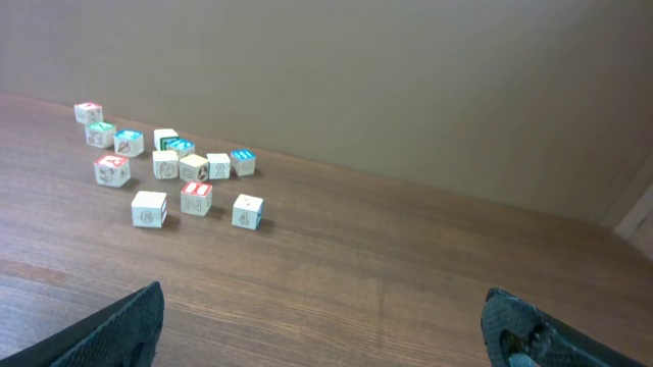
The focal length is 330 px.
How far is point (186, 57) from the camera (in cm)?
57.3
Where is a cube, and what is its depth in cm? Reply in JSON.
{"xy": [148, 203], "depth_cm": 36.4}
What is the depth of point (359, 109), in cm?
58.5
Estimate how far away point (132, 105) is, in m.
0.622
